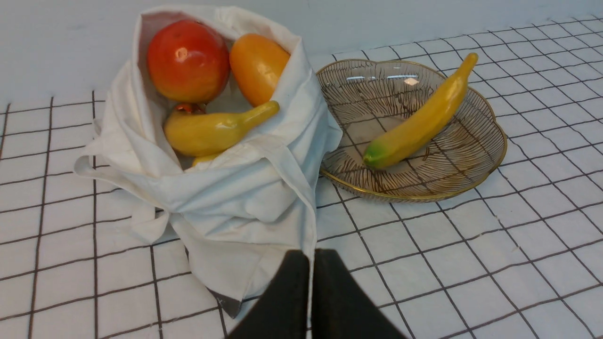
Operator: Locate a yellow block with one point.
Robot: Yellow block not found.
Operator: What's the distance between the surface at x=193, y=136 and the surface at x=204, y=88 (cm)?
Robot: 5.4 centimetres.
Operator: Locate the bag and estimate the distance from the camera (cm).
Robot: x=236, y=189, 35.1 centimetres
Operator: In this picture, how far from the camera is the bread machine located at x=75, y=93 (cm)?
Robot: No bread machine visible.
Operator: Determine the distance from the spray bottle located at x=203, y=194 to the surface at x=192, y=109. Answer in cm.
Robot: No spray bottle in this image.
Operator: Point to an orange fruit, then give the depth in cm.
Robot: x=257, y=66, 37.9 centimetres
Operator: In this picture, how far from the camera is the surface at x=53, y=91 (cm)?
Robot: 52.5 centimetres.
